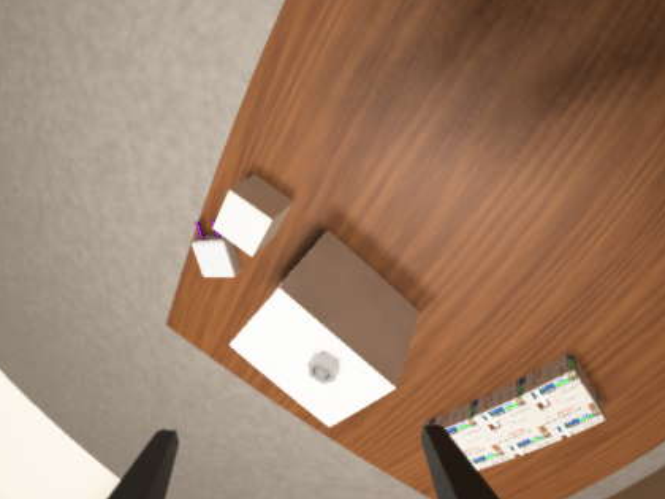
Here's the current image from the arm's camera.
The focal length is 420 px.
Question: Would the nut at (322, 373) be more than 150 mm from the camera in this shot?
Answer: yes

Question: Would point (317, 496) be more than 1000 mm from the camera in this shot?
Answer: yes

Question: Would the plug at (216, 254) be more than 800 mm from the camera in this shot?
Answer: no

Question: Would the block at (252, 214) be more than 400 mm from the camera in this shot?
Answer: no

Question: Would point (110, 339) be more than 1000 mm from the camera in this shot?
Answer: yes

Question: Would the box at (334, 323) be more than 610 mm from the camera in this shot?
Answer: no

